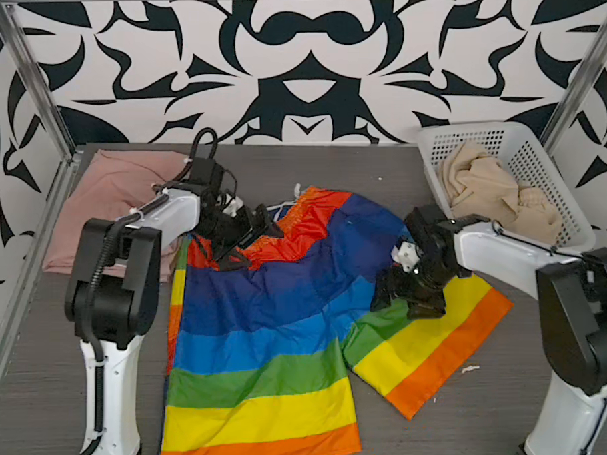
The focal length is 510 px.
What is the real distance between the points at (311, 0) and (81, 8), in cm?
46.0
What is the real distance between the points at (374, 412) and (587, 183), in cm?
71.8
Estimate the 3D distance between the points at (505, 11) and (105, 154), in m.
0.929
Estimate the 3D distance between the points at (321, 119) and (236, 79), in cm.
23.0
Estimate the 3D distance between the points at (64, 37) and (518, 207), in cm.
100.4
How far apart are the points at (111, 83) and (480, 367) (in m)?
0.962
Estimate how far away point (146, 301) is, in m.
0.595
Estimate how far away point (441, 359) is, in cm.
88.2
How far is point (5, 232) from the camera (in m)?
1.037
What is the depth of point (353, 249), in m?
1.034
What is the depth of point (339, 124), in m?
1.254
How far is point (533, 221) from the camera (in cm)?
100.5
